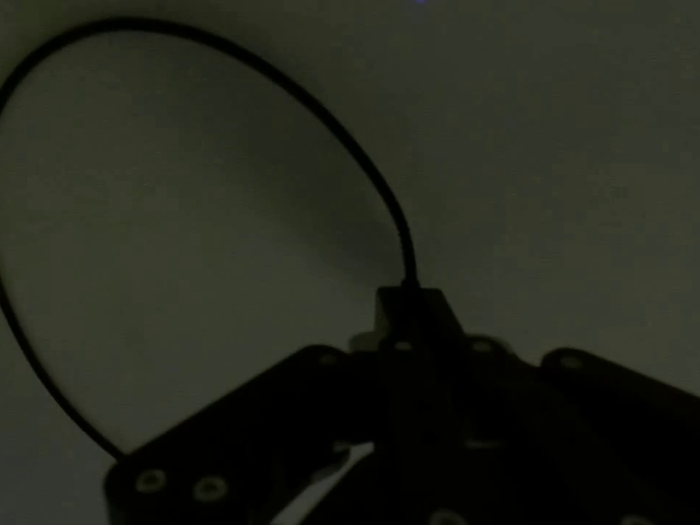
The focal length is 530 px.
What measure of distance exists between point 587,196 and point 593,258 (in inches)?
0.79

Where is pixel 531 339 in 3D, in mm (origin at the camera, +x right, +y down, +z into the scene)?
(61, 26, 183)

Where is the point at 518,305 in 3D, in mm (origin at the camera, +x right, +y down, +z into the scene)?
(55, 14, 179)

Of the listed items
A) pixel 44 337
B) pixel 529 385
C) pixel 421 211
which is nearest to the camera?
pixel 529 385

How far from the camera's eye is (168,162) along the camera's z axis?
7.27 inches

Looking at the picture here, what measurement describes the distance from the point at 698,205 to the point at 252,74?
0.136 meters

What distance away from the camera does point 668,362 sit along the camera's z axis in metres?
0.176

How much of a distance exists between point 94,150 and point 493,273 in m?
0.146

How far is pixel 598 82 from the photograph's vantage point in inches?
5.86

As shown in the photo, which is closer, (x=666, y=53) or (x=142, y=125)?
(x=666, y=53)

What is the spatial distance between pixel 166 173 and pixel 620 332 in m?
0.161

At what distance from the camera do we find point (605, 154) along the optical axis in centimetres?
15.6

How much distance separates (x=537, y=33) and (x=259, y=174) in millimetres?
93

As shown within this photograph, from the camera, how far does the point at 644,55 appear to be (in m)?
0.144

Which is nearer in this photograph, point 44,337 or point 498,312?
point 498,312

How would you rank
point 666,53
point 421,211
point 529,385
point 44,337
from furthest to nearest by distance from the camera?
point 44,337 → point 421,211 → point 666,53 → point 529,385

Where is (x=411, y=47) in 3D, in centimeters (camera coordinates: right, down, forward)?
(1.7, -6.2, 15.5)

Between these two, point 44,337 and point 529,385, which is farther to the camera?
point 44,337

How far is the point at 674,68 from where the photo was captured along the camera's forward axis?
144mm

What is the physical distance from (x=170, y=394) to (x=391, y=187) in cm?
13.5

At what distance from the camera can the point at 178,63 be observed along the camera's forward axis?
0.558ft

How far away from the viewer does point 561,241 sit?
168mm

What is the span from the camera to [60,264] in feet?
0.700
